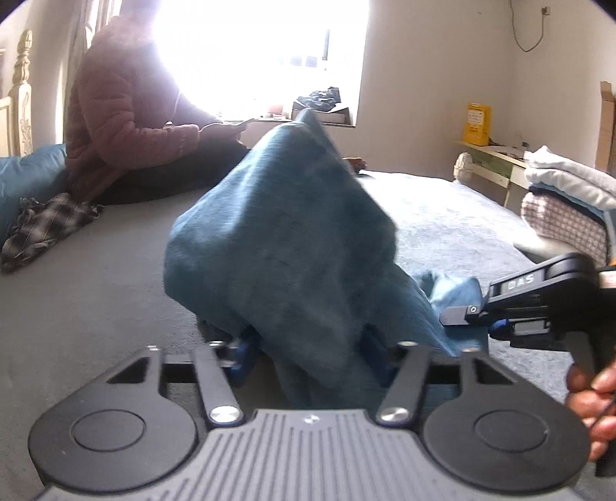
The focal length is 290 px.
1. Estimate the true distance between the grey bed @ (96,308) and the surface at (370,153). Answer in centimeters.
144.4 centimetres
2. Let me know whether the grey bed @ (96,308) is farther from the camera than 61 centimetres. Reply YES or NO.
NO
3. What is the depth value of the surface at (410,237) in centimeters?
47.0 centimetres
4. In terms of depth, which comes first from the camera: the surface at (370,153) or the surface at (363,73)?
the surface at (363,73)
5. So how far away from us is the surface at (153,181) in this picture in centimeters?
60.6 centimetres
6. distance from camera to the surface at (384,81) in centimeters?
120.3 centimetres
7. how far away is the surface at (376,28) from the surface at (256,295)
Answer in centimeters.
157.3 centimetres
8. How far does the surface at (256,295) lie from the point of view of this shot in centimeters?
14.5 centimetres
